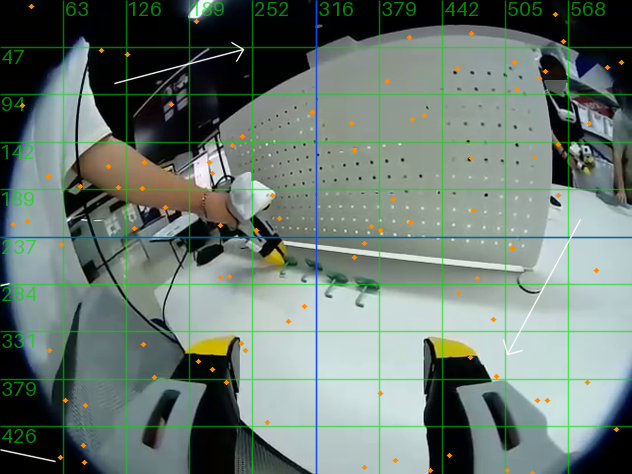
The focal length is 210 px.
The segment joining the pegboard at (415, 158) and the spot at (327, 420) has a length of 0.349 m.
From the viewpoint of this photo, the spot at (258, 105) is 0.372 m away.
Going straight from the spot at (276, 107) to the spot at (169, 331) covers 0.503 m.
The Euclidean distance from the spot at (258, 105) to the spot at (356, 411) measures 0.549 m.
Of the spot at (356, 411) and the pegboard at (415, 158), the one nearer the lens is the spot at (356, 411).
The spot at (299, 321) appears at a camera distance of 0.288 m.
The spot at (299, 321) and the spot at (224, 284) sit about 0.235 m from each other.
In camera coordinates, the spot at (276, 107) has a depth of 0.353 m.
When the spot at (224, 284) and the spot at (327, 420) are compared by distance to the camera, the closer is the spot at (327, 420).
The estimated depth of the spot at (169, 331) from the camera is 0.300 m.
